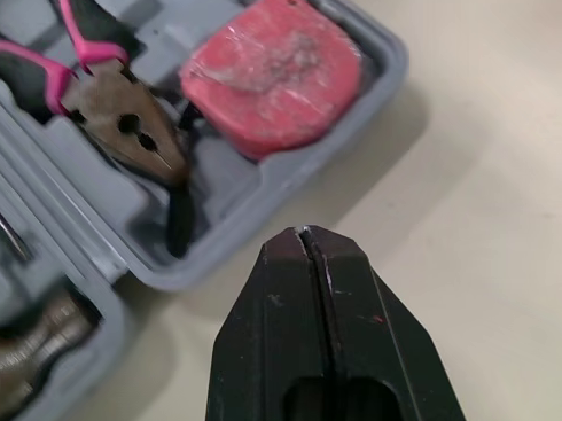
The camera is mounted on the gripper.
depth of point <126, 233> (m): 0.152
point <126, 233> to point <225, 80> dist (m): 0.064
point <259, 213> distance from lens (m): 0.150
range to point <145, 257> (m): 0.149
depth to point <382, 133> (m): 0.164
